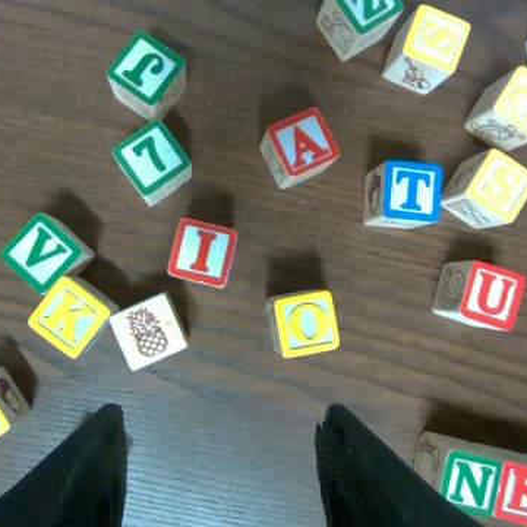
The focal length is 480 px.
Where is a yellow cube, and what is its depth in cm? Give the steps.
Position in the image: (494, 183)
Endpoints: (457, 169), (519, 211)
Size in the image = sqrt((519 - 457)^2 + (211 - 169)^2) = 75 px
Actual size: about 3.8 cm
Distance from the camera = focal length * actual size / size in the image = 480 * 3.8 / 75 = 24.3 cm
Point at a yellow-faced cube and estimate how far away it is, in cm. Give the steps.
Position in the image: (300, 312)
Endpoints: (271, 329), (335, 318)
Size in the image = sqrt((335 - 271)^2 + (329 - 318)^2) = 65 px
Actual size: about 3.2 cm
Distance from the camera = focal length * actual size / size in the image = 480 * 3.2 / 65 = 23.6 cm
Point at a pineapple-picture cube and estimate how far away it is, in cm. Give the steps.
Position in the image: (145, 324)
Endpoints: (118, 344), (178, 319)
Size in the image = sqrt((178 - 118)^2 + (344 - 319)^2) = 65 px
Actual size: about 3.1 cm
Distance from the camera = focal length * actual size / size in the image = 480 * 3.1 / 65 = 22.9 cm
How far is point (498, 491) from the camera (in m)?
0.240
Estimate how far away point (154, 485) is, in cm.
26.1
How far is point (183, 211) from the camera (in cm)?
26.8
